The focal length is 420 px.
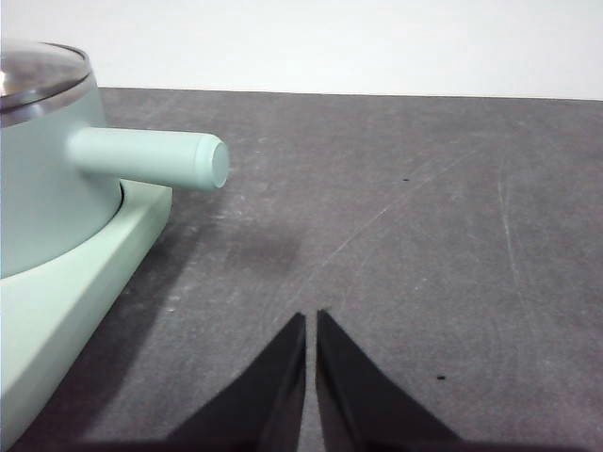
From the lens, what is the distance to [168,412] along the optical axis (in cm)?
22.7

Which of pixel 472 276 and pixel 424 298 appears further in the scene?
pixel 472 276

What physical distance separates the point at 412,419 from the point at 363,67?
0.65 m

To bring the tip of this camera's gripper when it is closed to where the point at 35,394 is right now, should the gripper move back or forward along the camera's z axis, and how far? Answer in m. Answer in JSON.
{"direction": "forward", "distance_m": 0.069}

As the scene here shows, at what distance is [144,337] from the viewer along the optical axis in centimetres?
26.8

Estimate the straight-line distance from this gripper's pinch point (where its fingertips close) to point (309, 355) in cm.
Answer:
14.3

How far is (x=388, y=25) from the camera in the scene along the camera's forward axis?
2.047ft

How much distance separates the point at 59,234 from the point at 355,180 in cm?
28.2

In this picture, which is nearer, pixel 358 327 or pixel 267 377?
pixel 267 377

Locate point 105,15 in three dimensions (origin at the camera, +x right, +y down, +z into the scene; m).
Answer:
(-0.313, -0.323, 0.658)

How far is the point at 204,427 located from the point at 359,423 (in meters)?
0.03

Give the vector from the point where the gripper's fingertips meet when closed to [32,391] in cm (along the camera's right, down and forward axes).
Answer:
(-12.4, 4.5, 6.6)

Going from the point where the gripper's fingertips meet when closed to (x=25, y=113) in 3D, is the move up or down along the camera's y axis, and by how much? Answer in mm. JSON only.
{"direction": "up", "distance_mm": 84}

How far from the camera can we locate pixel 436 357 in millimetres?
257

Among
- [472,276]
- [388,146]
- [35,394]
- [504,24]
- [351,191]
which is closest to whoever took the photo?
[35,394]

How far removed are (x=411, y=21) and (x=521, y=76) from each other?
18.7 centimetres

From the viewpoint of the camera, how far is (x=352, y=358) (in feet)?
0.30

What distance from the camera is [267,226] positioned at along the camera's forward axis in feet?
1.22

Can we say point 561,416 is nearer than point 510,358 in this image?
Yes

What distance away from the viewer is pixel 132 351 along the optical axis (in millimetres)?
259

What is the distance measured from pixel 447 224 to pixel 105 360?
28.4 cm

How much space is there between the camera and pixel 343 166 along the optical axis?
47.2cm

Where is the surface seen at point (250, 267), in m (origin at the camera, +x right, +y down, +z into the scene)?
(-0.045, 0.033, 0.326)

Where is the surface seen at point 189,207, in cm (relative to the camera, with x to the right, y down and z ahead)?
(-11.2, -1.6, 39.8)

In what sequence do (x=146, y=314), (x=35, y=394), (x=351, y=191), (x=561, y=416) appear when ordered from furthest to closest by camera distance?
(x=351, y=191) > (x=146, y=314) > (x=561, y=416) > (x=35, y=394)

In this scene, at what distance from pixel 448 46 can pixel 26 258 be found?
605 millimetres

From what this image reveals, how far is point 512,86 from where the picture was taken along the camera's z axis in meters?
0.65
